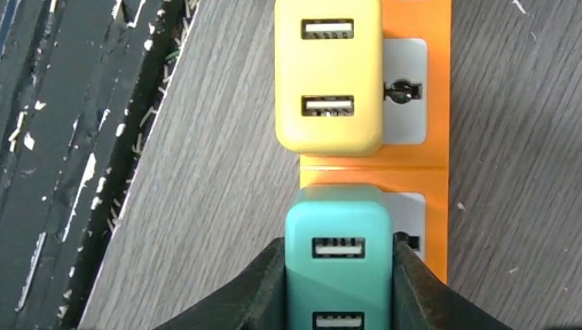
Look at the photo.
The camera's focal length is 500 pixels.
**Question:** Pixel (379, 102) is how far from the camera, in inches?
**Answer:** It's 4.6 inches away.

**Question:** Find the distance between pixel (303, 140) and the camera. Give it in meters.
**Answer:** Roughly 0.118 meters.

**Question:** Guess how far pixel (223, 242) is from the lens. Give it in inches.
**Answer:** Depth: 8.3 inches.

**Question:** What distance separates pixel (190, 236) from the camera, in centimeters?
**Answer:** Close to 21.3 centimeters.

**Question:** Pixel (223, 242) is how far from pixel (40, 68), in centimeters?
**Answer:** Approximately 10.5 centimeters.

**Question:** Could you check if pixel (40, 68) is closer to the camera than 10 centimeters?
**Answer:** no

